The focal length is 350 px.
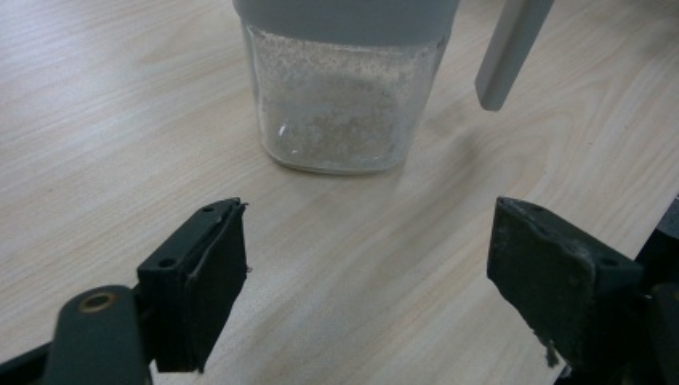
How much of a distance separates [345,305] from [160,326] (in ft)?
0.25

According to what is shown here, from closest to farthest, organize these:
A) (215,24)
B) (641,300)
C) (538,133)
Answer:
(641,300), (538,133), (215,24)

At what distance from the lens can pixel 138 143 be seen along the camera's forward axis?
0.16 metres

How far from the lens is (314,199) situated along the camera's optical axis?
153mm

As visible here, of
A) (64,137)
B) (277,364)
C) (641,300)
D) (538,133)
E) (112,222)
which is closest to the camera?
(641,300)

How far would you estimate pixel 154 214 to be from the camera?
5.66 inches

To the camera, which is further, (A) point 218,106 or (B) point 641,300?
(A) point 218,106

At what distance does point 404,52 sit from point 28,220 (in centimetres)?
15.9

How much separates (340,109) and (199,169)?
0.232ft

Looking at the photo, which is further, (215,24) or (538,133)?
(215,24)

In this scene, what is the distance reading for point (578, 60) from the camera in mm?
226

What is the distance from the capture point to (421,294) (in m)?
0.13

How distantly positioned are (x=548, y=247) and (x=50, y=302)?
6.14 inches

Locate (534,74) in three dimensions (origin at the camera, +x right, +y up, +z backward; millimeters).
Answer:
(120, 73, -213)

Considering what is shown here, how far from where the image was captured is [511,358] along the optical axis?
0.12 meters

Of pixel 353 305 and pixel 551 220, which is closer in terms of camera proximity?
pixel 551 220

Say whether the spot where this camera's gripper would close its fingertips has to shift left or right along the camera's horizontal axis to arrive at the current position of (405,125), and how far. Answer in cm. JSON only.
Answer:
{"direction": "right", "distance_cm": 1.9}

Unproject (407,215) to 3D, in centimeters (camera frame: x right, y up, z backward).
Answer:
(3.0, -1.0, -15.2)

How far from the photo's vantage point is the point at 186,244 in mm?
70

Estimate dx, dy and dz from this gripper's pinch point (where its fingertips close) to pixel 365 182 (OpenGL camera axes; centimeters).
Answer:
(0.2, 1.2, -4.7)

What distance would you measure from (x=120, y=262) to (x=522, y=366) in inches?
5.99

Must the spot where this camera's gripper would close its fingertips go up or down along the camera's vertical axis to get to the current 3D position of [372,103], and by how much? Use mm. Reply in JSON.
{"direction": "up", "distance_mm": 42}

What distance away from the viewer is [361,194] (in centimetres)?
15.6

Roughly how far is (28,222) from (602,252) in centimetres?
18.8

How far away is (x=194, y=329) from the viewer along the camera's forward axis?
0.217 feet

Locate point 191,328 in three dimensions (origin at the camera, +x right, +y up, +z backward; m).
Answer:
(-0.028, -0.025, -0.065)

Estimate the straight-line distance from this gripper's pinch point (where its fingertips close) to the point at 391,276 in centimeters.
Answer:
3.6
